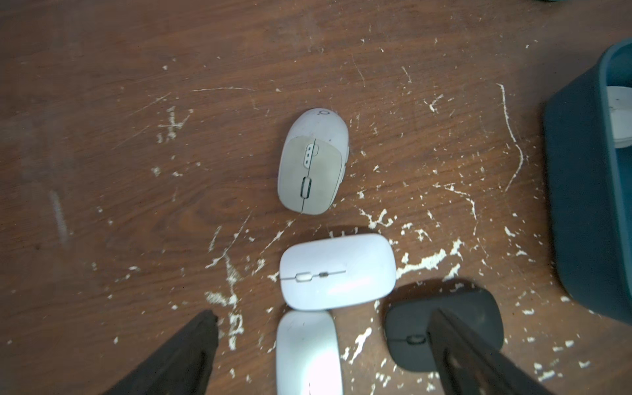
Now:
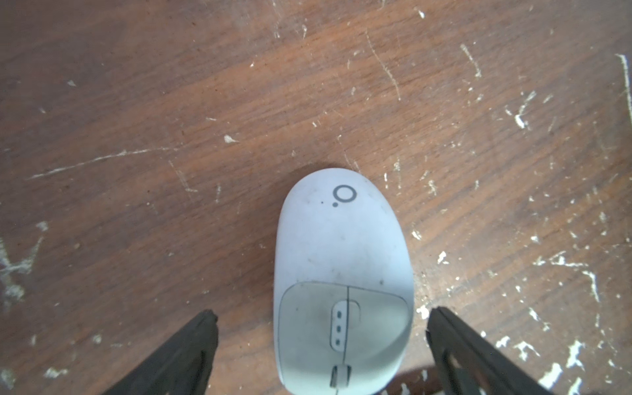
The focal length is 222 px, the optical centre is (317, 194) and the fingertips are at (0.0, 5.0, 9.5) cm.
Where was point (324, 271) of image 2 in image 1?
[307, 132]
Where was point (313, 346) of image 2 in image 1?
[296, 164]
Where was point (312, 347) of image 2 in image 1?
[295, 165]
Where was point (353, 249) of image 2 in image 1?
[321, 127]
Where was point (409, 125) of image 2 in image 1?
[368, 99]
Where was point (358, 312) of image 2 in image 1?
[318, 149]
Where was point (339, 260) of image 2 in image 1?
[314, 129]
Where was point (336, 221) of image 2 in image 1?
[317, 118]
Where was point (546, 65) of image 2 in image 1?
[451, 83]
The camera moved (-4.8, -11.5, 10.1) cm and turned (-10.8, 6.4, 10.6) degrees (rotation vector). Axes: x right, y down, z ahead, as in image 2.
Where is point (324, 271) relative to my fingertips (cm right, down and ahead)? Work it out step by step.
In image 1: (307, 132)
Lens distortion: small, but non-square pixels can throw off triangulation
Estimated depth ~ 8.9 cm
Right of the camera ~ 0.3 cm
Down from the camera ~ 2.9 cm
From the fingertips = (right, down, depth) - fingertips = (0.3, 2.9, 8.9) - (0.0, 5.0, 9.5) = (0.3, -2.1, -0.6) cm
Between the fingers? no
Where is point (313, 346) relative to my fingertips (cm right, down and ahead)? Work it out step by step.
In image 1: (296, 164)
Lens distortion: small
Without the rotation = (296, 164) rotated by (10.8, -6.4, -10.6) degrees = (260, 126)
Parallax in y = 126 - 346 = -220 px
Pixels from centre = 126 - 194 = -68 px
Depth = (focal length * move down - pixels from centre * move ahead) / parallax = (222 * (-11.5) - (-68) * 10.1) / (-220) = (-2553 - (-686.8)) / (-220) = -1866.2 / (-220) = 8.5 cm
Right of the camera ~ -0.2 cm
Down from the camera ~ 5.4 cm
From the fingertips = (right, down, depth) - fingertips = (-0.2, 5.4, 8.5) - (0.0, 5.0, 9.5) = (-0.2, 0.4, -1.0) cm
Between the fingers? yes
